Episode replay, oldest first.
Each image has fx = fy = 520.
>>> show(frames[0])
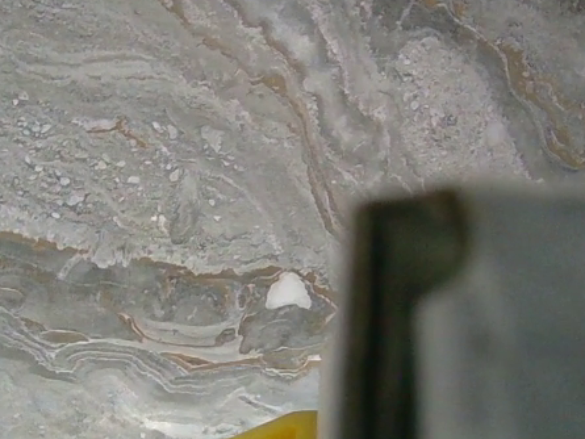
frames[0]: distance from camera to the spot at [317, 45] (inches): 8.5
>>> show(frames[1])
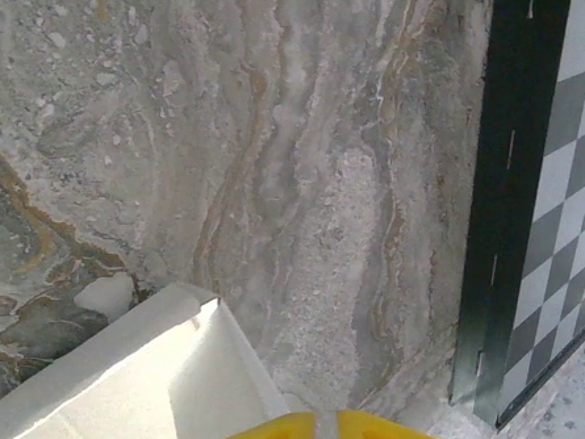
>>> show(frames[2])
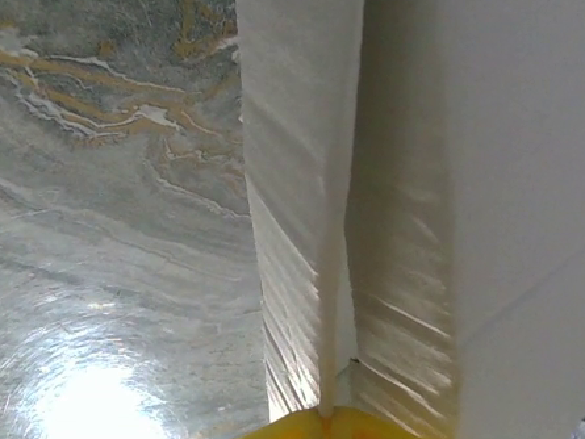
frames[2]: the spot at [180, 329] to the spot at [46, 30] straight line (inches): 4.7
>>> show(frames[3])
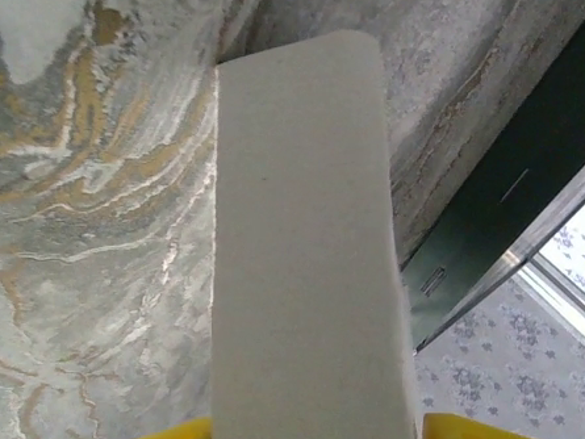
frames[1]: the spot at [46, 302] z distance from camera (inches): 6.4
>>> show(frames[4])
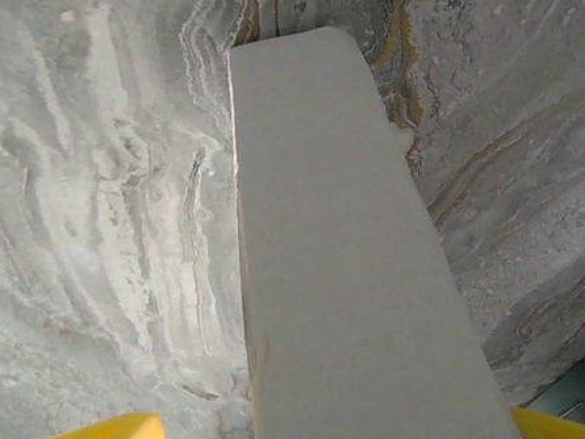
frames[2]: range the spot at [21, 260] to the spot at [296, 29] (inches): 3.1
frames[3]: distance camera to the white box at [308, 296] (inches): 3.1
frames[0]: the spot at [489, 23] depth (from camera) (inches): 9.4
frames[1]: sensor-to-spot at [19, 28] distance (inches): 5.4
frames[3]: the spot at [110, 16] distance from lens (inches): 3.0
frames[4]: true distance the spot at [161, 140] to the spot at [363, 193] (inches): 2.8
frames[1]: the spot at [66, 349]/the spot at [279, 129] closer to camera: spot at [66, 349]
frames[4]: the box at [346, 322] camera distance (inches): 2.8
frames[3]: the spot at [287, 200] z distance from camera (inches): 3.3
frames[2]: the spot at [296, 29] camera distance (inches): 3.4
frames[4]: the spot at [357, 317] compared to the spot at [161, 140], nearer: spot at [357, 317]
